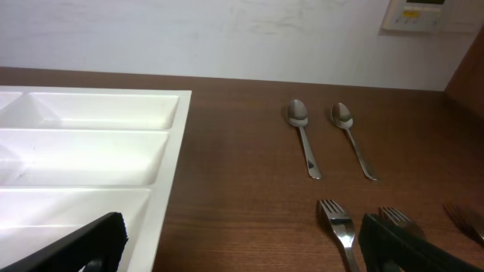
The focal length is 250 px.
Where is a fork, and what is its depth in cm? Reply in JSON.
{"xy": [338, 226], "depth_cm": 26.8}
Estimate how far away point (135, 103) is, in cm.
41.3
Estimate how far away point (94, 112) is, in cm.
41.5
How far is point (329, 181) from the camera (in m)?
0.342
